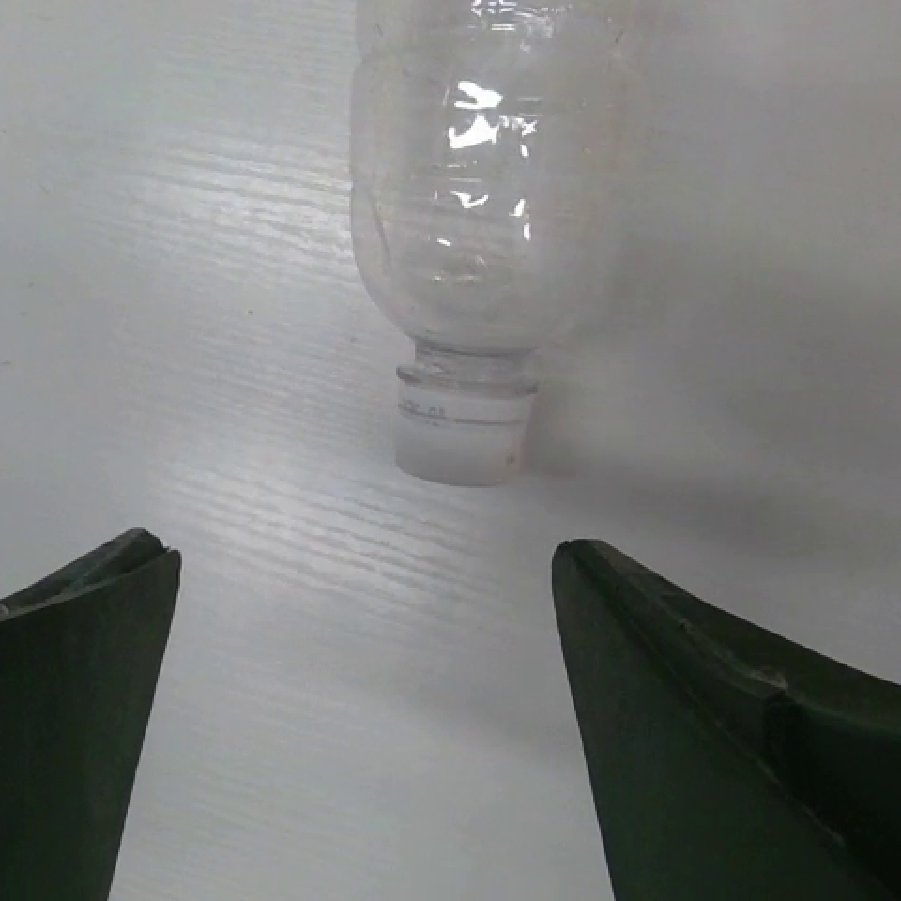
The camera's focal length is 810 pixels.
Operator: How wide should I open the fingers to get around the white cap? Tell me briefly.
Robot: Something like 0.03 m.
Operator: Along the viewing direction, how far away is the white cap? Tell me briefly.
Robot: Depth: 0.18 m.
